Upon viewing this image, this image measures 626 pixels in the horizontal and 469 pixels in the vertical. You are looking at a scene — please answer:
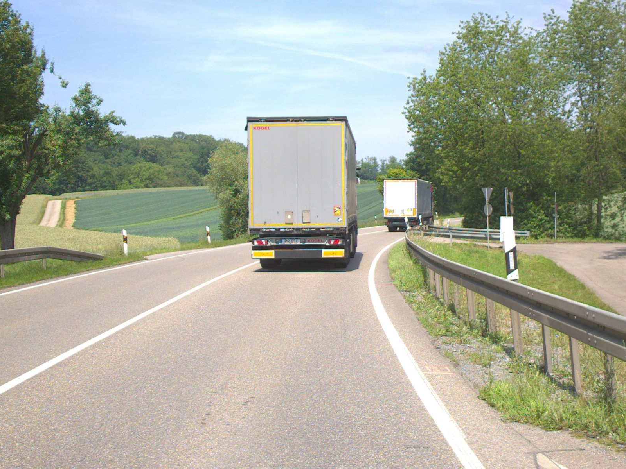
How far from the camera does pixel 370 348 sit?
49.9ft

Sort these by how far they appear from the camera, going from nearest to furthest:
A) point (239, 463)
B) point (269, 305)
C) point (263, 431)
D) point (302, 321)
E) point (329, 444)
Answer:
point (239, 463), point (329, 444), point (263, 431), point (302, 321), point (269, 305)

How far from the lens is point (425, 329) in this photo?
1776 centimetres

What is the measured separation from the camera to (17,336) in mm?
17091

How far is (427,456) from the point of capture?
27.4ft

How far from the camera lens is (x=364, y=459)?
8416mm

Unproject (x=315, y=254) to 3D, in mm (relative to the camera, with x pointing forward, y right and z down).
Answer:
(33577, 76, 487)

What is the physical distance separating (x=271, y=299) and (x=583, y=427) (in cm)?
1479

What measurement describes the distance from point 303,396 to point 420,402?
0.97 metres

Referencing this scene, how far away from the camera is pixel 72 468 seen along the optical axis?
26.2 feet

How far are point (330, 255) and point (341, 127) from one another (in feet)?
10.4

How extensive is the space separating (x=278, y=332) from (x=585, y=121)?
6423 centimetres

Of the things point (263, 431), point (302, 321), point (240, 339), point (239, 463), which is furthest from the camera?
point (302, 321)

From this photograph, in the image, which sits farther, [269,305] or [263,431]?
[269,305]

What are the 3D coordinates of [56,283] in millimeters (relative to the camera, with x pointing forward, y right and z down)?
(29808, -5707, 1076)

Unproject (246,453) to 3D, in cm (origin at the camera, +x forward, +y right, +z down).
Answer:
(855, -43, 139)

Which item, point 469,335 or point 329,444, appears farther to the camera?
point 469,335

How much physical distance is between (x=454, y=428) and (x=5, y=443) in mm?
3137

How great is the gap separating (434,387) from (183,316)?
8482 mm

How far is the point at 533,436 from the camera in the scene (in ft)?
30.2

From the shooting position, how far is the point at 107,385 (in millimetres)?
11955

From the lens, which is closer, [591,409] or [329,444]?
[329,444]

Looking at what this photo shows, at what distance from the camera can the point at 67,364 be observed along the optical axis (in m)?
13.7
